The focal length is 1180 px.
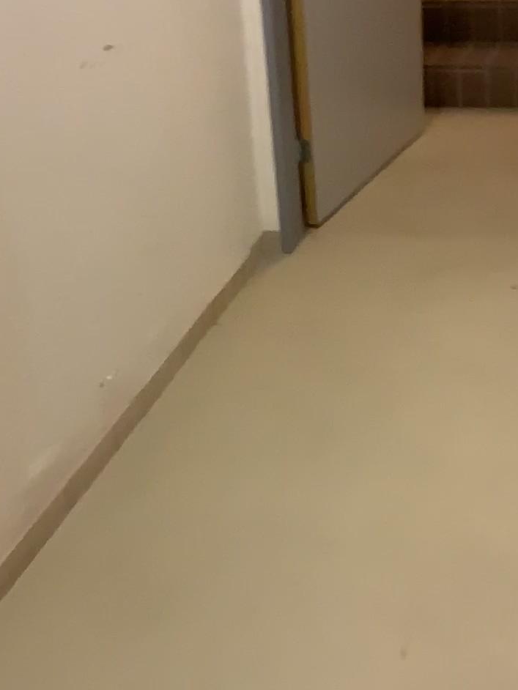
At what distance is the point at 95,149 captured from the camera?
2.42 m

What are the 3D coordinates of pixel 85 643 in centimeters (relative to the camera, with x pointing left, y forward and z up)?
(30, 205, -51)

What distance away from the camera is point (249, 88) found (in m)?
3.23

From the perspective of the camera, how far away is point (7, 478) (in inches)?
86.7

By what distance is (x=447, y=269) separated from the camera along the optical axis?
3.20m

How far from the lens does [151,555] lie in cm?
225

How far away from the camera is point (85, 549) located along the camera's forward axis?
7.52 feet

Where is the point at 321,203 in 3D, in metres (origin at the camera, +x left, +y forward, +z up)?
(-0.19, 3.60, 0.43)

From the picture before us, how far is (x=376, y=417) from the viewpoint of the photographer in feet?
8.49

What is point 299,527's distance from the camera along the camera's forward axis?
7.48 ft

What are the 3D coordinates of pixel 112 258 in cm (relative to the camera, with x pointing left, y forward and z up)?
(32, 254, 19)

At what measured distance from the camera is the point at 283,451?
98.8 inches
